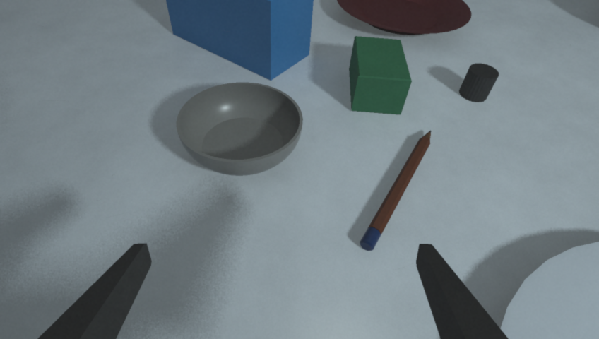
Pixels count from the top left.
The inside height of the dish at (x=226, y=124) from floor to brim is 2.4 cm.
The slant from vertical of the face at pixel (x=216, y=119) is 45°.
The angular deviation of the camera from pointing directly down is 43°.
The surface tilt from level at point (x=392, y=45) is 0°.
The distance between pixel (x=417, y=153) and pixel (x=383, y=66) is 7.8 cm.
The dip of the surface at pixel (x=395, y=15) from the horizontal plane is 0°.
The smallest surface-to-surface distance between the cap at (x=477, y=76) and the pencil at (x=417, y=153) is 6.8 cm.
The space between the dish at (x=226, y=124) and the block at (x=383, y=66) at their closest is 5.4 cm.
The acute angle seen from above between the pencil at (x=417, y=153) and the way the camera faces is 28°.
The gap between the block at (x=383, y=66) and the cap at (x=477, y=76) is 5.9 cm.
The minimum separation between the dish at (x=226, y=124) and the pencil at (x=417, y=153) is 6.7 cm.
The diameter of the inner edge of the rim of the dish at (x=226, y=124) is 8.0 cm.
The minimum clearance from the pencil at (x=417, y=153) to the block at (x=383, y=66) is 2.9 cm.
